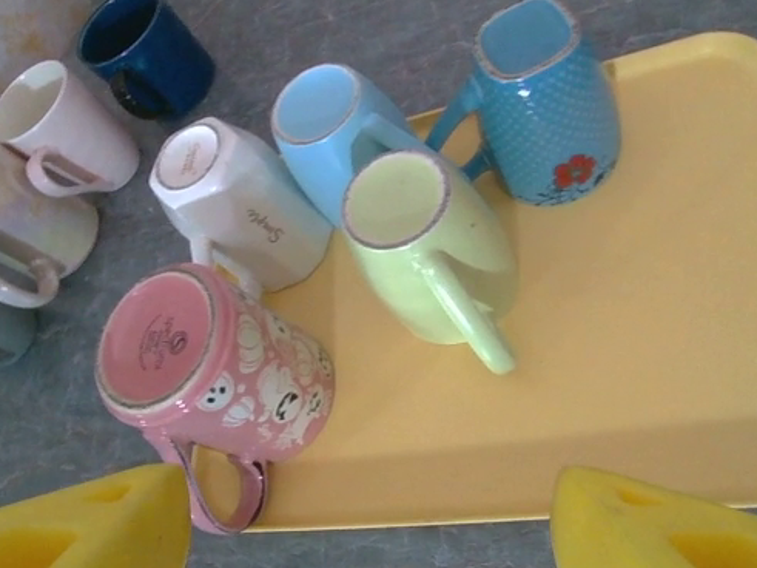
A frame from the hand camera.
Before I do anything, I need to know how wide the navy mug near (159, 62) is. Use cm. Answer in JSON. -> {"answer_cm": 12}
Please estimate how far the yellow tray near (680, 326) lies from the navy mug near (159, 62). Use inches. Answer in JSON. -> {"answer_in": 17}
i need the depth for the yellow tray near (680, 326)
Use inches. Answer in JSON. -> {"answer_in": 12}
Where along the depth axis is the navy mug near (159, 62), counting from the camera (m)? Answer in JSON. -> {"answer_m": 0.51}
